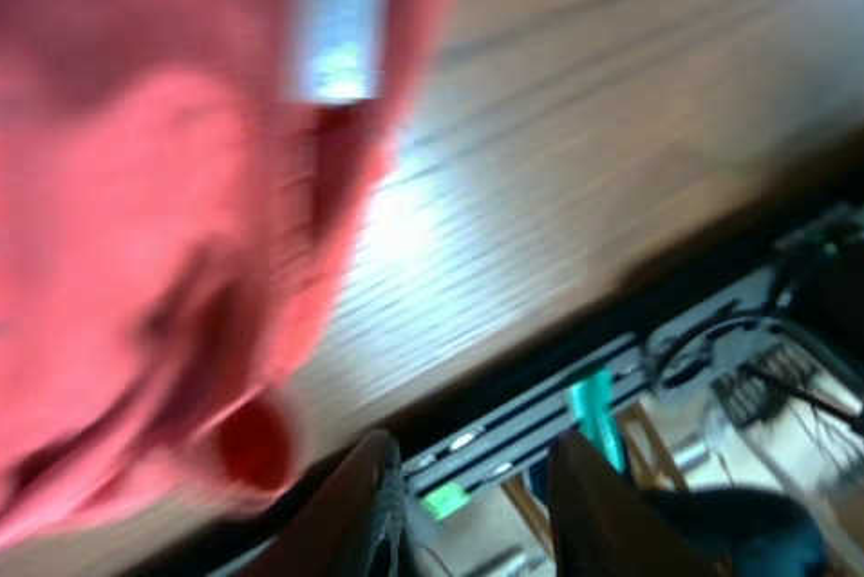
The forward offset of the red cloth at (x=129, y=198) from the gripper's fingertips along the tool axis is 47 millimetres.
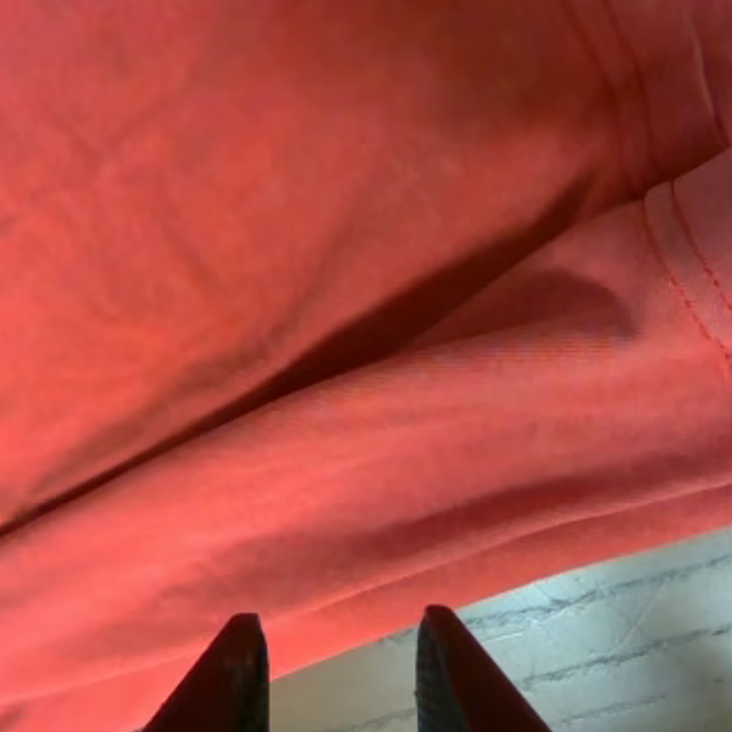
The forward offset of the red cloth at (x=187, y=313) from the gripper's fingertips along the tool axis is 125 millimetres.
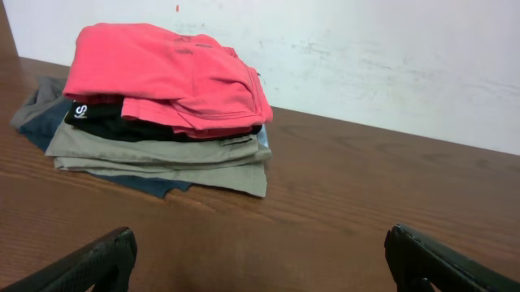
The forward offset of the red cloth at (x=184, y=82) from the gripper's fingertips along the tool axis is 232 millimetres.
